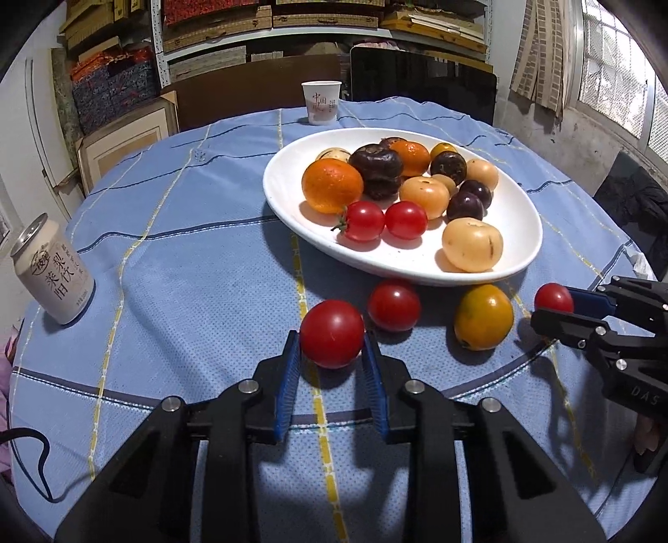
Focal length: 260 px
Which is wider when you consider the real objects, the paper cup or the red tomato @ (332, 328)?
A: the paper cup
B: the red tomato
A: the paper cup
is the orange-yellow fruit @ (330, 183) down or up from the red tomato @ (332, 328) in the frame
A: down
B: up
B: up
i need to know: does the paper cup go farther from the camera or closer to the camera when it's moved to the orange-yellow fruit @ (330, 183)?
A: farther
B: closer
B: closer
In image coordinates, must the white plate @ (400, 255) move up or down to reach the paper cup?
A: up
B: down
A: up
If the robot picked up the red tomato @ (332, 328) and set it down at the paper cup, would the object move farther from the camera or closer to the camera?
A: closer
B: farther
B: farther
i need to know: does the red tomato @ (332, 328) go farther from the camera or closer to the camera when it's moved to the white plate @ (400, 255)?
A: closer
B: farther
B: farther
